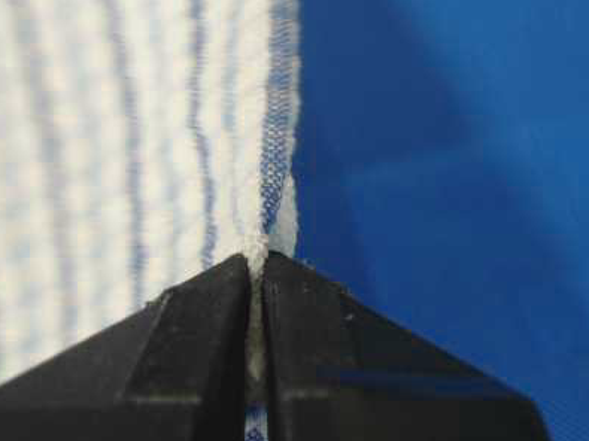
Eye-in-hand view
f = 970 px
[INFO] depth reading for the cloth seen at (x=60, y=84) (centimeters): 24.1
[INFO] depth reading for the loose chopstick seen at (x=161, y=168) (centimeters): Loose chopstick not visible
